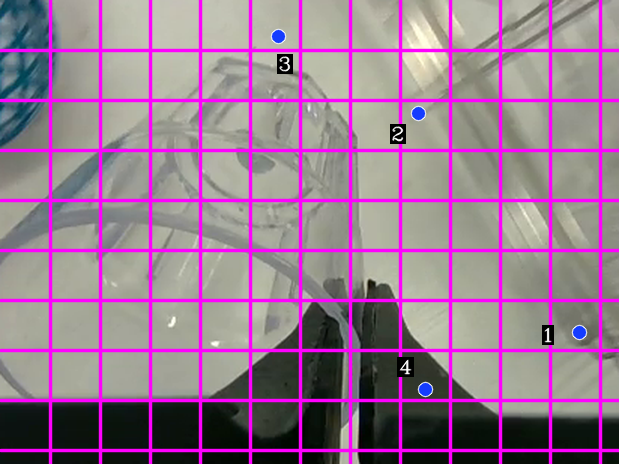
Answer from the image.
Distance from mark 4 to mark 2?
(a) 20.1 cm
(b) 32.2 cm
(b) 32.2 cm

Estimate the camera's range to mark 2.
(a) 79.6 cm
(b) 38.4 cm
(b) 38.4 cm

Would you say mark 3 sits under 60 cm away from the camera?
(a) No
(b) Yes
(b) Yes

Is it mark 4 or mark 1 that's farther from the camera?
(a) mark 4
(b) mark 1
(b) mark 1

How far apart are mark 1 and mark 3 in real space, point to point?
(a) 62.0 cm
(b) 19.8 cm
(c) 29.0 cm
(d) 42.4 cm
(c) 29.0 cm

